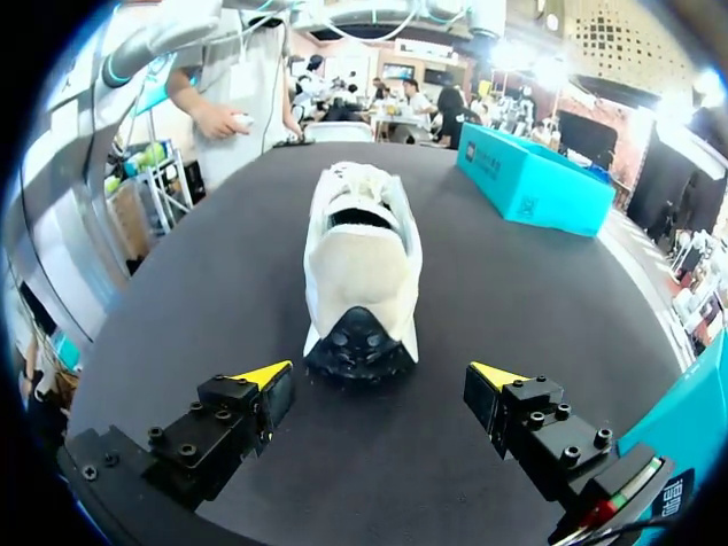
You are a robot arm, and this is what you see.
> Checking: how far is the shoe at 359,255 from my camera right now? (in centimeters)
11.7 centimeters
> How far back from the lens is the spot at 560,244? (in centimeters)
34.6 centimeters
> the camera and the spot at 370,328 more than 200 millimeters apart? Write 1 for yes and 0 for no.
0
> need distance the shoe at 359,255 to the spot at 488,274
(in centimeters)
22.5 centimeters
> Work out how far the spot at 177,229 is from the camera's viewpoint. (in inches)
14.1 inches
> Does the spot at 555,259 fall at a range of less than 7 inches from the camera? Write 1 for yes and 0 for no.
0
